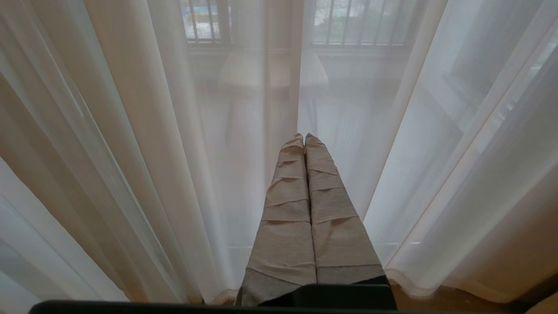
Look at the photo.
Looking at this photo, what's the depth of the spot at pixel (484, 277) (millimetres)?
1022 mm
